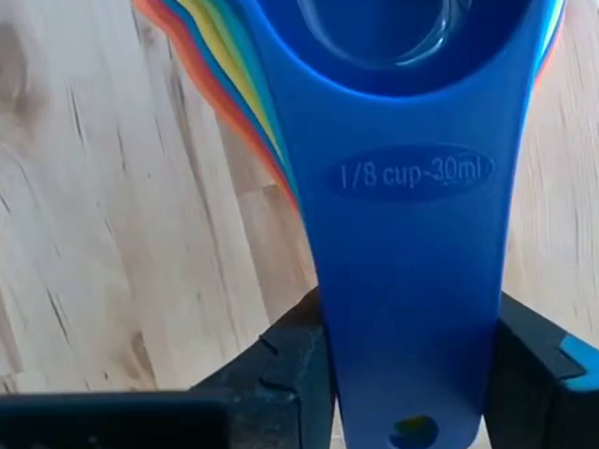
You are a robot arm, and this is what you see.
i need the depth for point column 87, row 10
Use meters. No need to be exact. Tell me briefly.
Roughly 0.15 metres from the viewpoint.
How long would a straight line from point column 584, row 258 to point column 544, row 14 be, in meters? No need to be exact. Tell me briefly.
roughly 0.10 metres
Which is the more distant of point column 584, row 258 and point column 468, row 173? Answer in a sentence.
That would be point column 584, row 258.
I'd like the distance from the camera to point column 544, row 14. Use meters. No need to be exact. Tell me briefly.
0.06 metres or so.
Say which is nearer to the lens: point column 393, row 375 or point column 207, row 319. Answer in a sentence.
Point column 393, row 375 sits closer.
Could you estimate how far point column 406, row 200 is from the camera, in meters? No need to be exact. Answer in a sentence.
Point column 406, row 200 sits about 0.07 metres away.
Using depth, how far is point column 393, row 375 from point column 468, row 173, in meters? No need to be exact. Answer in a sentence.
I'd say 0.04 metres.
